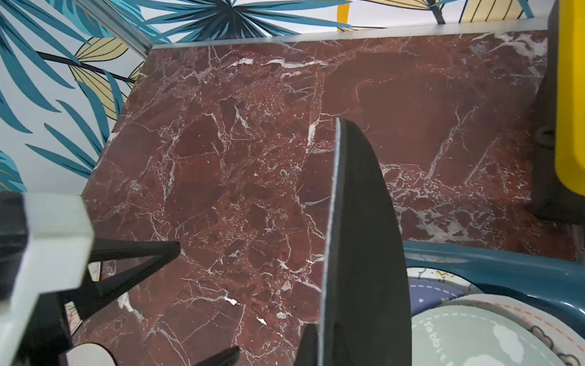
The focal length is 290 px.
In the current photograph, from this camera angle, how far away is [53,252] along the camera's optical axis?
121 mm

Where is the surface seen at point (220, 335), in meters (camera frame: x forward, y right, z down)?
(0.390, -0.090, 0.183)

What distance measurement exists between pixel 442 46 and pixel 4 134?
752 millimetres

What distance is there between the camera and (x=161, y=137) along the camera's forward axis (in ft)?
1.875

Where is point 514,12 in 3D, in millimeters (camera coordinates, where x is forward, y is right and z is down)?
(356, 302, -216)

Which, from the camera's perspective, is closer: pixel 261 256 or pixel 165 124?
pixel 261 256

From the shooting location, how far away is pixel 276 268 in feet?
1.261

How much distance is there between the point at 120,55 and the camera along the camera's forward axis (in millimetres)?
708

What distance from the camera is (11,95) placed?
0.567 metres

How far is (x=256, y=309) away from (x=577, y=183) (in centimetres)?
34.4

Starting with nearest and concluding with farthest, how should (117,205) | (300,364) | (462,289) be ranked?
(300,364) < (462,289) < (117,205)

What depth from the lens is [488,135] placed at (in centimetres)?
31.7

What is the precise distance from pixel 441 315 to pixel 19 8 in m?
0.801

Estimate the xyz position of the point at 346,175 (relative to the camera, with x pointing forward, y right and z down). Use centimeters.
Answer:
(9.7, 1.9, -0.2)

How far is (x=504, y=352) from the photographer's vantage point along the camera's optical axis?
234 mm

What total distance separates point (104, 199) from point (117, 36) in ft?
1.178

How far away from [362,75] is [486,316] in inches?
12.61

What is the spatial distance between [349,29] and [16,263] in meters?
0.493

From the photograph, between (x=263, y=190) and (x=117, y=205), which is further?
(x=117, y=205)

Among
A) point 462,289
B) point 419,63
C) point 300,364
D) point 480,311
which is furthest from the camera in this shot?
point 419,63

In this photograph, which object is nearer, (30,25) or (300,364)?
(300,364)

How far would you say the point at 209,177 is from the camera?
19.11 inches

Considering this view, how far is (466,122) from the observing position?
13.06 inches
